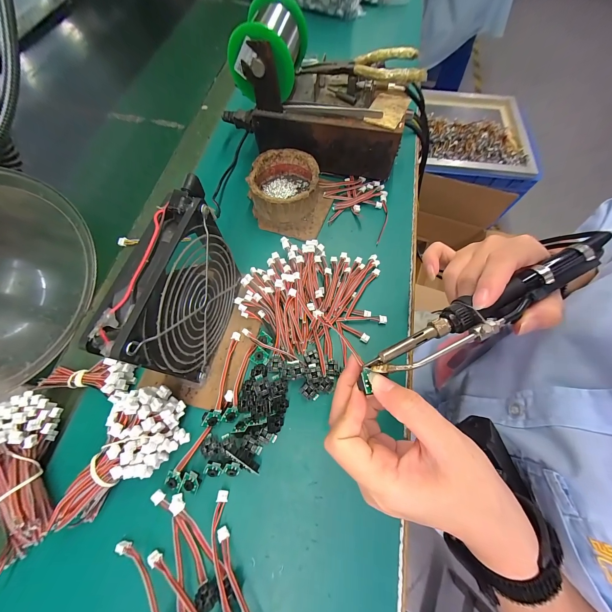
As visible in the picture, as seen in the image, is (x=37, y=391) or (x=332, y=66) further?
(x=332, y=66)

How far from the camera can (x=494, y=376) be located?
249mm

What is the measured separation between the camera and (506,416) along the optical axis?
214 millimetres

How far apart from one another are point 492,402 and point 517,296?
0.375ft

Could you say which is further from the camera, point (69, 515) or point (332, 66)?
point (332, 66)

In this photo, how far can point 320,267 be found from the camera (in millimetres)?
291

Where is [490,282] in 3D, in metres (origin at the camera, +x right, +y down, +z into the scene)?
(0.121, -0.016, 0.168)

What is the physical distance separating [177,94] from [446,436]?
1.218 meters

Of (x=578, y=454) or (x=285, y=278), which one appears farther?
(x=285, y=278)

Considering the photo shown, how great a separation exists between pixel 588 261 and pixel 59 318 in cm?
46.3

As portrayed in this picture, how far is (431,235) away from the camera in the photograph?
3.434 feet

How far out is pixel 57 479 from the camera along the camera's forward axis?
220 millimetres

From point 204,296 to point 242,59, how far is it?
25.2 centimetres

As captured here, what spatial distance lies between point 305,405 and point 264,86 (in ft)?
1.109

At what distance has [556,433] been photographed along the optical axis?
17.5 cm

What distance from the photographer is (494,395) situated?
0.241 meters

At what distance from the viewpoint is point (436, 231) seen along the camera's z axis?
1032mm

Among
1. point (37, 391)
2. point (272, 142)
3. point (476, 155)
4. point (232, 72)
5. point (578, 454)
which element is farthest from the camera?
point (476, 155)

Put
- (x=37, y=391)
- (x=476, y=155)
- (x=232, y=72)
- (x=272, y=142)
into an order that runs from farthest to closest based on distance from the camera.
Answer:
1. (x=476, y=155)
2. (x=272, y=142)
3. (x=232, y=72)
4. (x=37, y=391)

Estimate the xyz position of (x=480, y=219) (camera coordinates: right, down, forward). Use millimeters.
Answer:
(656, -325, 965)

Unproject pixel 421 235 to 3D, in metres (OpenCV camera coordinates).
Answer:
(0.472, -0.290, 1.050)

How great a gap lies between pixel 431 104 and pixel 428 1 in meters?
0.281

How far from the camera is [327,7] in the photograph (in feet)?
1.681
